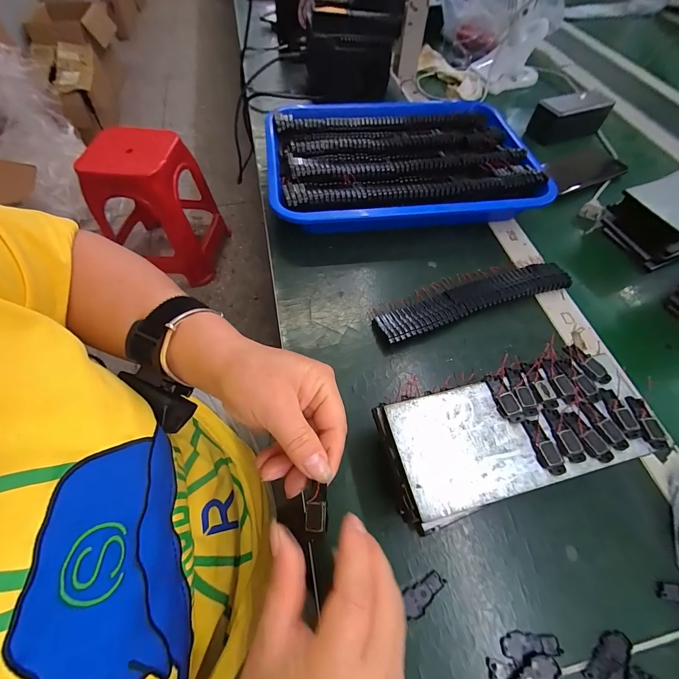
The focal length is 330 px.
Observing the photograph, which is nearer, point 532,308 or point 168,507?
point 168,507

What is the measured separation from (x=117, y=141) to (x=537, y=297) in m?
1.417

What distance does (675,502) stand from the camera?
272 mm

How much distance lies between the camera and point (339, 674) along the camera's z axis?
0.475 feet

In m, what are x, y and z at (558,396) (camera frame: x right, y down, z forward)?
(0.168, 0.044, 0.256)

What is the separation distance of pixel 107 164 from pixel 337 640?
1.416 metres

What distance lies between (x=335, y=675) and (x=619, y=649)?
218mm

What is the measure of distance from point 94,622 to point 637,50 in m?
1.632

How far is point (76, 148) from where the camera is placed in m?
1.708

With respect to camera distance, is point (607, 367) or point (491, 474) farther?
point (607, 367)

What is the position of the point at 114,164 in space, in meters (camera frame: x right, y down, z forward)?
(-0.741, -0.577, 1.098)

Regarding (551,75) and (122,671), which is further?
(551,75)

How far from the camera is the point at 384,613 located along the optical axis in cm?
16.9

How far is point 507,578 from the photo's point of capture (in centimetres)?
24.4

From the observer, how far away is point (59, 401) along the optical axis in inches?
7.43

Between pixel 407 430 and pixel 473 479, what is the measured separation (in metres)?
0.053

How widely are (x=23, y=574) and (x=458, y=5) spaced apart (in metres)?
1.065

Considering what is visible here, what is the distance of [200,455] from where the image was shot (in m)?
0.305

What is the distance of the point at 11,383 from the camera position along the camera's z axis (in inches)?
6.74

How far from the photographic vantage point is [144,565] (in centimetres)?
20.1

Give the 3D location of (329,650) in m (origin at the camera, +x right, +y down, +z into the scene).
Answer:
(-0.004, 0.140, 0.149)

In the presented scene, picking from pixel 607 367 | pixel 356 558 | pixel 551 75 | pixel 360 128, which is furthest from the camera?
pixel 551 75

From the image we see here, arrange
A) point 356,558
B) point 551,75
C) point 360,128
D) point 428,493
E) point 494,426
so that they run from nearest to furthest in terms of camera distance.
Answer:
1. point 356,558
2. point 428,493
3. point 494,426
4. point 360,128
5. point 551,75
